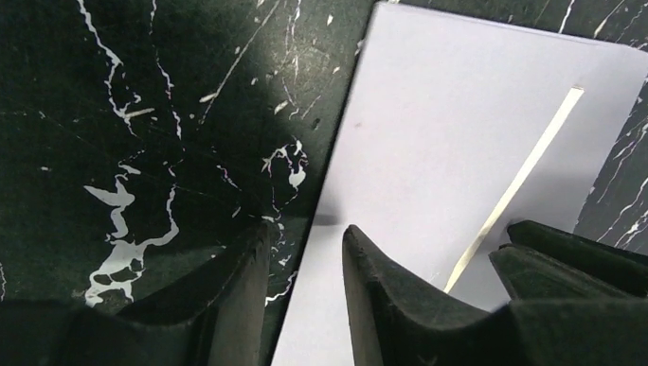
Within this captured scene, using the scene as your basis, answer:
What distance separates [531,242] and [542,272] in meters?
0.028

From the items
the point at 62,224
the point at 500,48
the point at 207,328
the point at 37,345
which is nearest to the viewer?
the point at 37,345

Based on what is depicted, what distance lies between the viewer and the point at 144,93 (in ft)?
0.337

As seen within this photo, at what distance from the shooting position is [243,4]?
9.9 centimetres

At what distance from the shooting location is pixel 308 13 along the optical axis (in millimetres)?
106

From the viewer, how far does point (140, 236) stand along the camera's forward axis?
0.428 ft

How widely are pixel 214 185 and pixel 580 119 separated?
156mm

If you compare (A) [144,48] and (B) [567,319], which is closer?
(B) [567,319]

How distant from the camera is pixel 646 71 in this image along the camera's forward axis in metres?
0.176

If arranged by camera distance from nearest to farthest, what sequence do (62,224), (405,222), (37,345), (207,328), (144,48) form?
(37,345), (207,328), (144,48), (62,224), (405,222)

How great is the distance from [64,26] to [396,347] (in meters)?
0.094

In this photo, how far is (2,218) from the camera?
0.109 meters

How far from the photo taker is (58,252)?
0.122 m

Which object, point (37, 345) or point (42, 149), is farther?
point (42, 149)

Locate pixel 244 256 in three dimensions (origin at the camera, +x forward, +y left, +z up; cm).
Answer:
(10.7, 2.1, -1.9)

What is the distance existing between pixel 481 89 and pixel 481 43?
18 millimetres

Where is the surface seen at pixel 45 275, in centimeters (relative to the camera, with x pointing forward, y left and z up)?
(12.6, 8.9, -2.9)

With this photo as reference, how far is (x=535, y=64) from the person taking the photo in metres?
0.149

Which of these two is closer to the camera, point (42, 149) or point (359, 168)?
point (42, 149)

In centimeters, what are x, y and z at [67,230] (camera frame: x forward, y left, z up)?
(11.9, 7.7, -1.4)

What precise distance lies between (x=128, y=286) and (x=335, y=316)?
0.333 feet

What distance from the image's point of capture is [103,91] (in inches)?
3.89

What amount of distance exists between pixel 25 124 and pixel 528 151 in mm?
180
